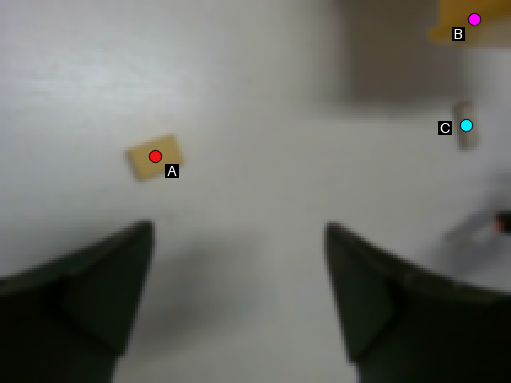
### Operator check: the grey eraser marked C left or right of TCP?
right

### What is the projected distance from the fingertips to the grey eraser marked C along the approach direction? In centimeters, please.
20.7 centimeters

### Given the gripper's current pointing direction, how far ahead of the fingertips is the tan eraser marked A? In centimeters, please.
7.3 centimeters

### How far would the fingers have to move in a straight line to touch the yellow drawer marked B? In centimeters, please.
17.0 centimeters

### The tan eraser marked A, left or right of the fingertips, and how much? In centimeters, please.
5.9 centimeters left

